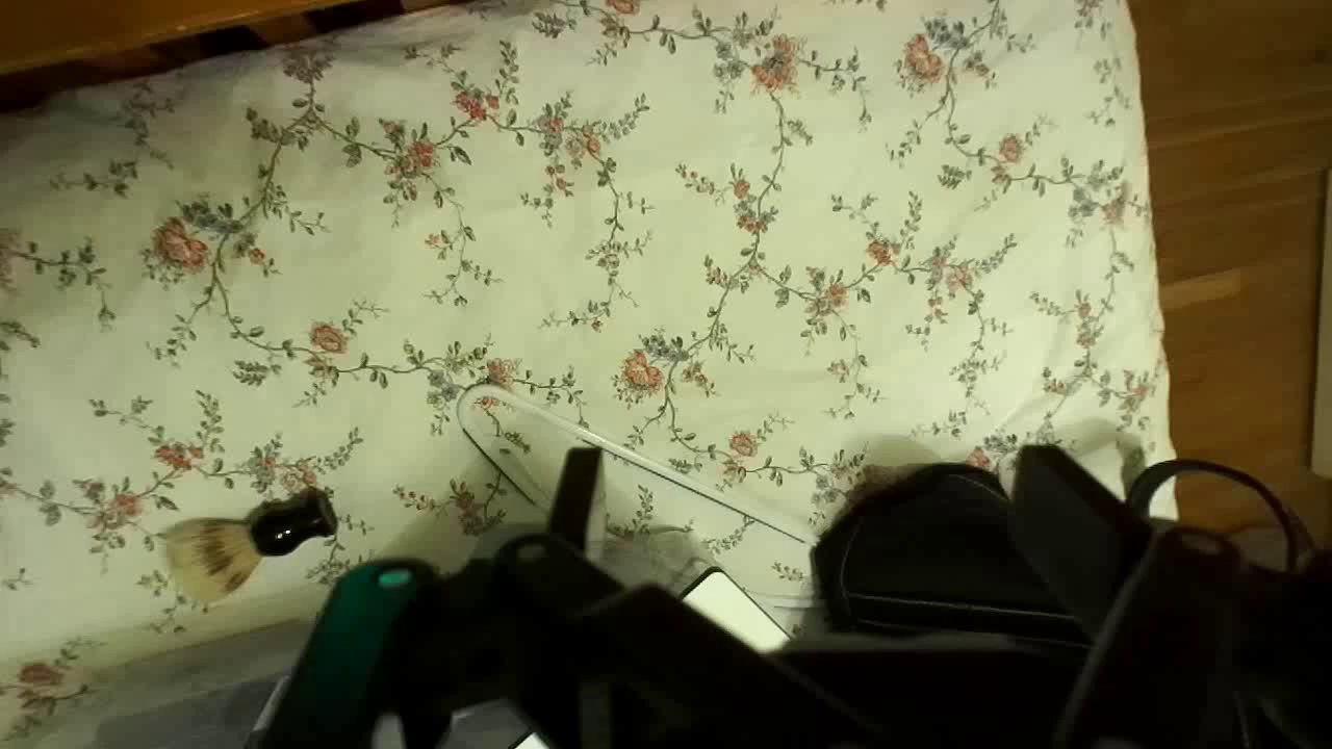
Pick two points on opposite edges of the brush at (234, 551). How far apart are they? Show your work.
Real size ≈ 12.7 cm
Endpoints: (169, 569), (336, 524)
Size in the image = √((336 - 169)² + (569 - 524)²) = 173 px
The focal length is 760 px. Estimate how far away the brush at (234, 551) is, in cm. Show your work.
Distance from the camera = focal length · real size / size in the image = 760 · 12.7 / 173 = 55.8 cm
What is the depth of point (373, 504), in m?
0.598
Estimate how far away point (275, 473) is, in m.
0.575
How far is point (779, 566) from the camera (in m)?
0.679
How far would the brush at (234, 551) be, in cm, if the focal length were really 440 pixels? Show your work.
Distance from the camera = focal length · real size / size in the image = 440 · 12.7 / 173 = 32.3 cm
